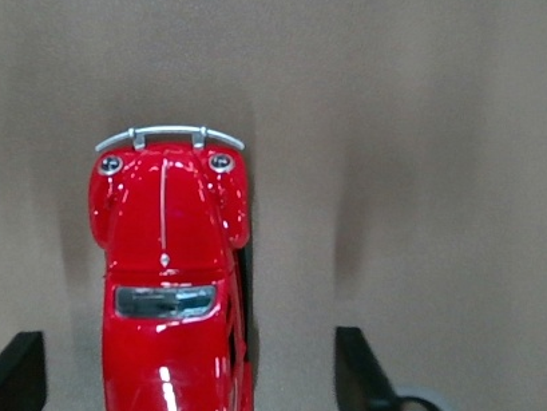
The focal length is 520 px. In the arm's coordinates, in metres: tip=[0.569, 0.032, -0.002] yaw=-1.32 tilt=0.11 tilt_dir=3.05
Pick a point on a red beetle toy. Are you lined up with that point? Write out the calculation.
Red beetle toy: pixel (174, 293)
Where the gripper would land: (192, 342)
Offset right in the picture ~ -0.001 m
Offset up in the picture ~ 0.029 m
Picture right, in the arm's axes = (cos(yaw), sin(yaw)) = (cos(-1.32), sin(-1.32)) = (0.248, -0.969)
Picture up, in the arm's axes = (-sin(yaw), cos(yaw)) = (0.969, 0.248)
Move = offset right * picture right + offset up * picture up = -0.001 * (0.248, -0.969) + 0.029 * (0.969, 0.248) = (0.028, 0.008) m
New position = tip + move = (0.569, 0.032) + (0.028, 0.008) = (0.597, 0.040) m
Length of the move = sqrt(0.028**2 + 0.008**2) = 0.029 m
Lined up (within 0.02 m)? 0.029 >= 0.02, so no
